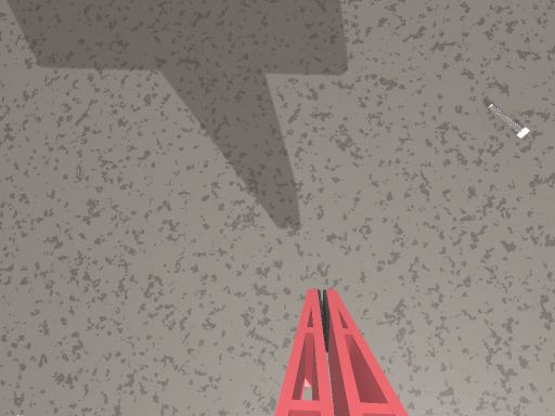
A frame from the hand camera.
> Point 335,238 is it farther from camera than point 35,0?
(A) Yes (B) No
B
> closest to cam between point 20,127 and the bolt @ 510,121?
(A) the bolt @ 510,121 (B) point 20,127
A
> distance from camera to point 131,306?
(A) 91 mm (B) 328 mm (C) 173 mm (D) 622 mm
C
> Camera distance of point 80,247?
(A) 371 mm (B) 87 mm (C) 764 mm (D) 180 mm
D
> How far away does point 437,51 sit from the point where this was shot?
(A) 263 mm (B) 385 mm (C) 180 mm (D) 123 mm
C
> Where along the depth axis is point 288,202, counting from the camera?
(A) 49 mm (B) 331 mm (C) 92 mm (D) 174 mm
D
